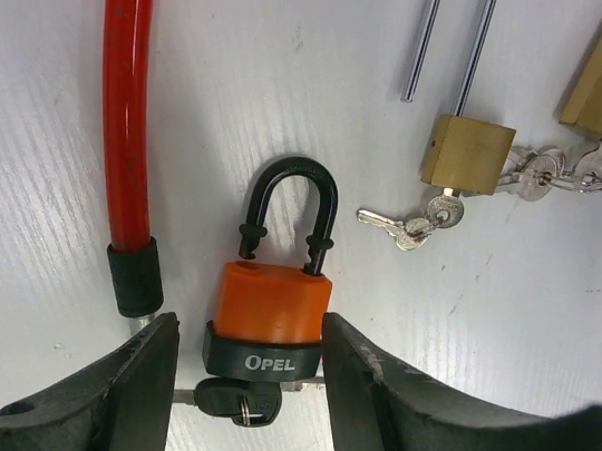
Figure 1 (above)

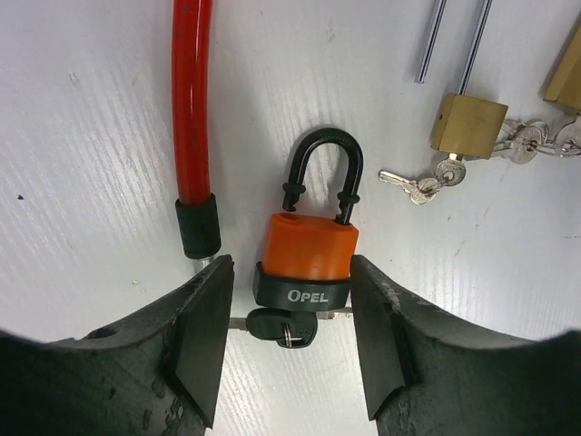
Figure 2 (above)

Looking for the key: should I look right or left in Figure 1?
Right
